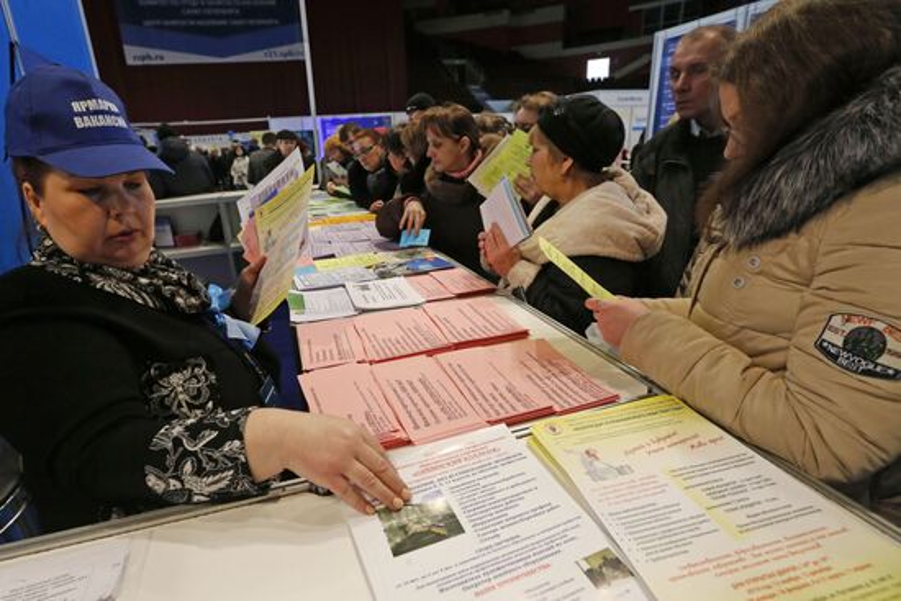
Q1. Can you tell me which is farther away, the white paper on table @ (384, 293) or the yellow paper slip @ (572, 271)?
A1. the white paper on table

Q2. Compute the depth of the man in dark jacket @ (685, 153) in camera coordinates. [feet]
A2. 5.6 feet

